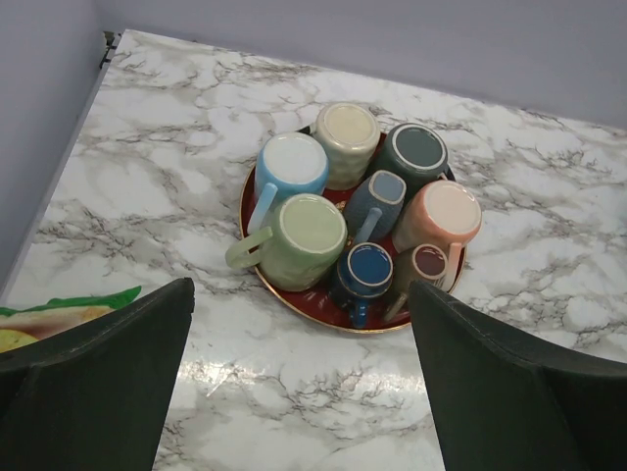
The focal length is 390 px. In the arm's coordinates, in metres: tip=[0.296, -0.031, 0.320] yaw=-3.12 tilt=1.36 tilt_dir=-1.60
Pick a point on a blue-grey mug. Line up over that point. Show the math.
Blue-grey mug: pixel (362, 274)
Spot straight below the gripper: (257, 385)
Gap right in the image ~ 0.098 m
Gap up in the image ~ 0.101 m
Image right, in the arm's axes = (cos(yaw), sin(yaw)) = (cos(-3.12), sin(-3.12)) = (-1.000, -0.022)
Image up, in the arm's axes = (-sin(yaw), cos(yaw)) = (0.022, -1.000)
Move = gap right * image right + gap up * image up = 0.098 * (-1.000, -0.022) + 0.101 * (0.022, -1.000) = (-0.096, -0.103) m
New position = tip + move = (0.296, -0.031) + (-0.096, -0.103) = (0.200, -0.134) m
Length of the move = sqrt((-0.096)**2 + (-0.103)**2) = 0.141 m
Lined up to begin with (within 0.02 m)? 0.141 >= 0.02, so no
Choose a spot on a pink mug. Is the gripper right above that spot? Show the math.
Pink mug: pixel (441, 216)
Spot straight below the gripper: (257, 385)
Gap right in the image ~ 0.192 m
Gap up in the image ~ 0.173 m
Image right, in the arm's axes = (cos(yaw), sin(yaw)) = (cos(-3.12), sin(-3.12)) = (-1.000, -0.022)
Image up, in the arm's axes = (-sin(yaw), cos(yaw)) = (0.022, -1.000)
Move = gap right * image right + gap up * image up = 0.192 * (-1.000, -0.022) + 0.173 * (0.022, -1.000) = (-0.188, -0.177) m
New position = tip + move = (0.296, -0.031) + (-0.188, -0.177) = (0.108, -0.208) m
Length of the move = sqrt((-0.188)**2 + (-0.177)**2) = 0.258 m
Lined up (within 0.02 m)? 0.258 >= 0.02, so no
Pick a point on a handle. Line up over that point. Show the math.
Handle: pixel (238, 257)
Spot straight below the gripper: (257, 385)
Gap right in the image ~ -0.031 m
Gap up in the image ~ 0.124 m
Image right, in the arm's axes = (cos(yaw), sin(yaw)) = (cos(-3.12), sin(-3.12)) = (-1.000, -0.022)
Image up, in the arm's axes = (-sin(yaw), cos(yaw)) = (0.022, -1.000)
Move = gap right * image right + gap up * image up = -0.031 * (-1.000, -0.022) + 0.124 * (0.022, -1.000) = (0.034, -0.123) m
New position = tip + move = (0.296, -0.031) + (0.034, -0.123) = (0.330, -0.154) m
Length of the move = sqrt(0.034**2 + (-0.123)**2) = 0.128 m
Lined up to begin with (within 0.02 m)? 0.128 >= 0.02, so no
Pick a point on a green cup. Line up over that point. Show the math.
Green cup: pixel (304, 240)
Spot straight below the gripper: (257, 385)
Gap right in the image ~ 0.034 m
Gap up in the image ~ 0.125 m
Image right, in the arm's axes = (cos(yaw), sin(yaw)) = (cos(-3.12), sin(-3.12)) = (-1.000, -0.022)
Image up, in the arm's axes = (-sin(yaw), cos(yaw)) = (0.022, -1.000)
Move = gap right * image right + gap up * image up = 0.034 * (-1.000, -0.022) + 0.125 * (0.022, -1.000) = (-0.031, -0.126) m
New position = tip + move = (0.296, -0.031) + (-0.031, -0.126) = (0.265, -0.157) m
Length of the move = sqrt((-0.031)**2 + (-0.126)**2) = 0.130 m
Lined up to begin with (within 0.02 m)? 0.130 >= 0.02, so no
